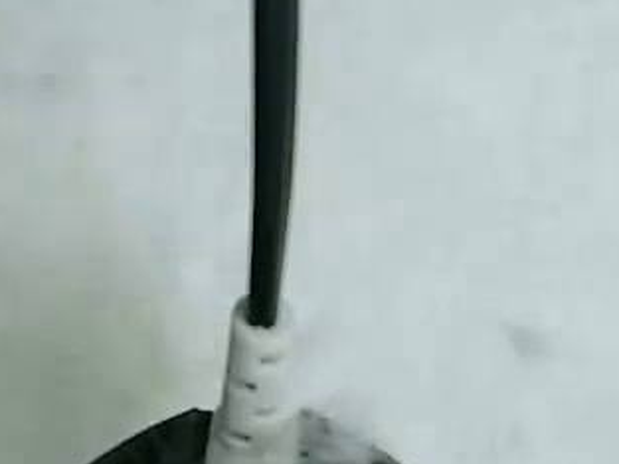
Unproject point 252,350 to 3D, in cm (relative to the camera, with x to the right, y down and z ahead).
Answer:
(-0.7, 1.5, 10.9)

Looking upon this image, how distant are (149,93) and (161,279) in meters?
0.04

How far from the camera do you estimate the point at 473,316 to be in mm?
172

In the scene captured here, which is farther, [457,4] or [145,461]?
[457,4]

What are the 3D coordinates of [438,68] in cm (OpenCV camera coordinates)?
(2.5, -3.2, 18.2)

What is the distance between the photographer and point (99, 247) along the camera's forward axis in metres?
0.18

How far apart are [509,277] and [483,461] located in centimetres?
3.6

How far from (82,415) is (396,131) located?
83 millimetres

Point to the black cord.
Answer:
[273,89]

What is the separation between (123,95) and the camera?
0.18m

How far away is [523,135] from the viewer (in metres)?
0.18

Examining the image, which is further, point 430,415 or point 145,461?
point 430,415

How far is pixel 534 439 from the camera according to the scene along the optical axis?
16.7cm

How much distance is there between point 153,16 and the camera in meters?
0.18

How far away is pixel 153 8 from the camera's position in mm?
186

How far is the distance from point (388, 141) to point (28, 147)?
7.2 centimetres

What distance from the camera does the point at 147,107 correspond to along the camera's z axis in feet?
0.60
